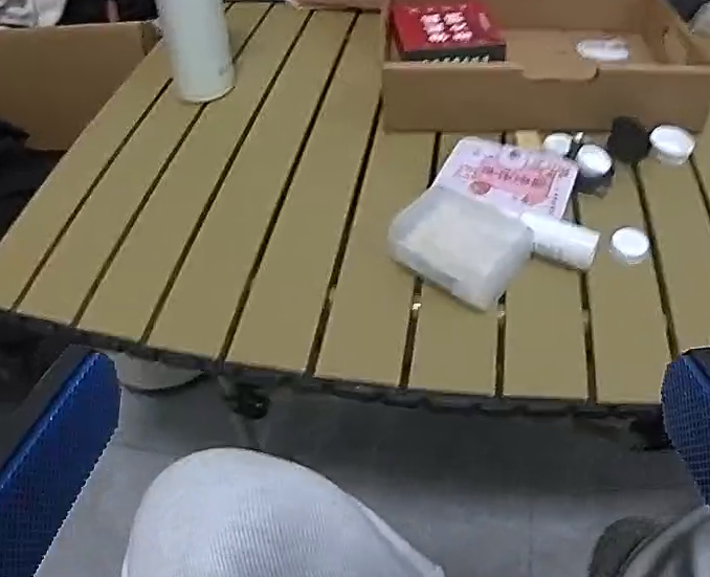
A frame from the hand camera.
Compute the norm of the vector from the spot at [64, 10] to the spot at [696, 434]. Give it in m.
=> 0.919 m
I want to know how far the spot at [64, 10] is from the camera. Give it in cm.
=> 77.7 cm
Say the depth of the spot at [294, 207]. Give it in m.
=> 0.503 m
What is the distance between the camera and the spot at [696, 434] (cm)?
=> 9.4 cm
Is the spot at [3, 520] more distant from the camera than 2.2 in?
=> Yes
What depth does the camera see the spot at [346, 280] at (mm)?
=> 451 mm
